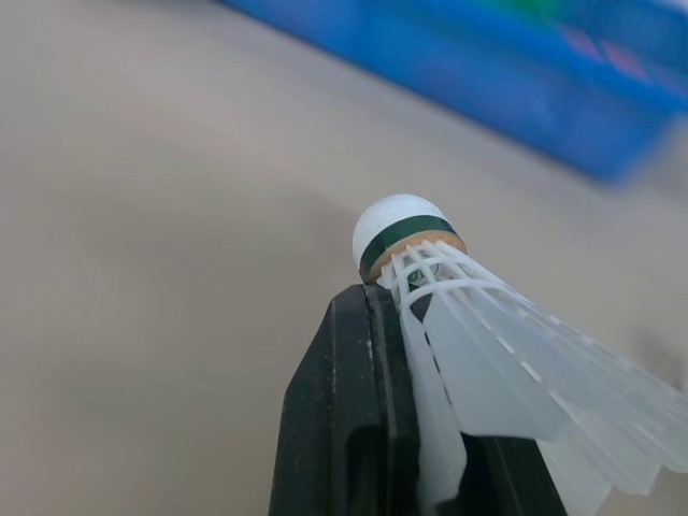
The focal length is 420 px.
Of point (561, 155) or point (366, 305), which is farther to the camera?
point (561, 155)

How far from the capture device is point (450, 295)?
7.5 cm

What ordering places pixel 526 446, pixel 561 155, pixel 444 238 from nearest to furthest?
pixel 526 446
pixel 444 238
pixel 561 155

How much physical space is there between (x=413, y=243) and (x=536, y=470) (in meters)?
0.050

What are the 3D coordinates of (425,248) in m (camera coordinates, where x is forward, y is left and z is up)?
(0.090, -0.016, 0.002)

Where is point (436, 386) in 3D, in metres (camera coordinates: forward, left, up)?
(0.061, -0.013, -0.019)

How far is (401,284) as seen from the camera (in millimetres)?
83

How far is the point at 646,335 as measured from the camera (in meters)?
0.157

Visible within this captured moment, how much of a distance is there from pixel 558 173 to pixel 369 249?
0.597 feet

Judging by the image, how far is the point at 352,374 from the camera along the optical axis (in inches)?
2.39

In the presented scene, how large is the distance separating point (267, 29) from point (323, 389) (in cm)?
28.8

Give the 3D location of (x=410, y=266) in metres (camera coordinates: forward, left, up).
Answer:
(0.087, -0.013, -0.002)

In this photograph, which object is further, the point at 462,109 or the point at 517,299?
the point at 462,109

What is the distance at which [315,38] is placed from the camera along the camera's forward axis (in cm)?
27.2

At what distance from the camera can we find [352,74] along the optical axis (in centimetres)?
26.8

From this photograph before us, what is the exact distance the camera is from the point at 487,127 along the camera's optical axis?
244 mm

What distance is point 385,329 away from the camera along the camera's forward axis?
70 mm

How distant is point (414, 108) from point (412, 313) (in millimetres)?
209

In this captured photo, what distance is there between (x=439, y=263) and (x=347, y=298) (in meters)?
0.020

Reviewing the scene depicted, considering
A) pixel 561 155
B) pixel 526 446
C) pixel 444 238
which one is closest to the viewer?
pixel 526 446

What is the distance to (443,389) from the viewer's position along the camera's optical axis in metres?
0.061

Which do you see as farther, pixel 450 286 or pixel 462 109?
pixel 462 109
